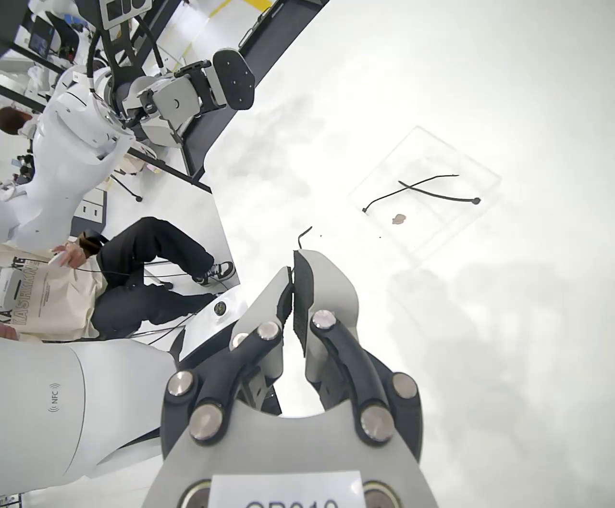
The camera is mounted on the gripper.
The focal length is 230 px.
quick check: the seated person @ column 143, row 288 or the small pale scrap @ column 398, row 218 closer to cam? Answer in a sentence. The seated person @ column 143, row 288 and the small pale scrap @ column 398, row 218 differ in depth, and the closer of them is the small pale scrap.
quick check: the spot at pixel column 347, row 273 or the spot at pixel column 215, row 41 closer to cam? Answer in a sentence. The spot at pixel column 347, row 273 and the spot at pixel column 215, row 41 differ in depth, and the closer of them is the spot at pixel column 347, row 273.
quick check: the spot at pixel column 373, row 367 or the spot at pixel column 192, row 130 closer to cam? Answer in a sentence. The spot at pixel column 373, row 367 and the spot at pixel column 192, row 130 differ in depth, and the closer of them is the spot at pixel column 373, row 367.
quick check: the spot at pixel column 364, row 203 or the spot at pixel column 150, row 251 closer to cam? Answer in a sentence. The spot at pixel column 364, row 203 and the spot at pixel column 150, row 251 differ in depth, and the closer of them is the spot at pixel column 364, row 203.
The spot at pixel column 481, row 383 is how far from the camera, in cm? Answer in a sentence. From where the picture was taken, the spot at pixel column 481, row 383 is about 18.2 cm away.
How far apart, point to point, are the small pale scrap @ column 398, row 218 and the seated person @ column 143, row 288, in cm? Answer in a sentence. The actual distance between the small pale scrap @ column 398, row 218 and the seated person @ column 143, row 288 is close to 87.8 cm.
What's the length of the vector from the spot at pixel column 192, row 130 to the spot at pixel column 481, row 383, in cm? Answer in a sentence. A straight line from the spot at pixel column 192, row 130 to the spot at pixel column 481, row 383 would be 131.1 cm long.
